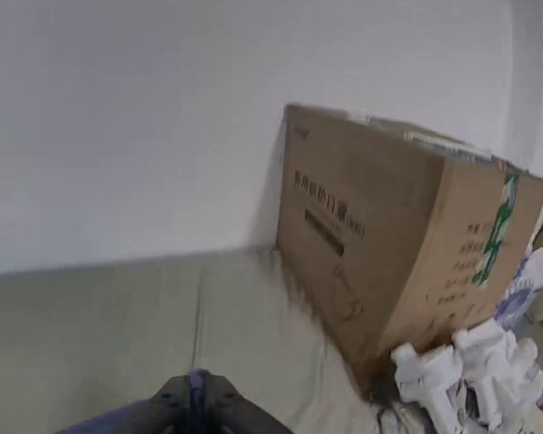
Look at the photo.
Could you tell me how far apart the point at (263, 122) and the point at (154, 413) really are? Reply in plain English.
=> The direct distance between the point at (263, 122) and the point at (154, 413) works out to 92 centimetres.
Checking: how far is the point at (48, 190) from my camera right now? Reply in plain English.
=> The point at (48, 190) is at a depth of 73 centimetres.
What is the distance between the camera and the point at (173, 182)? Reply in plain English.
=> The distance between the camera and the point at (173, 182) comes out to 88 centimetres.
Let me know the depth of the point at (154, 413). Reply in plain English.
=> From the lens, the point at (154, 413) is about 7 centimetres away.
What is the depth value of the point at (263, 122)? Reply in plain English.
=> The camera sees the point at (263, 122) at a depth of 92 centimetres.
Tell me how far into the scene the point at (433, 282) sits, measured from the camera. Reply in plain English.
=> In this image, the depth of the point at (433, 282) is roughly 54 centimetres.
Which one is closer up, the point at (331, 175) or the point at (385, 184)? Reply in plain English.
=> Looking at the point at (331, 175) and the point at (385, 184), the camera sits closer to the point at (385, 184).
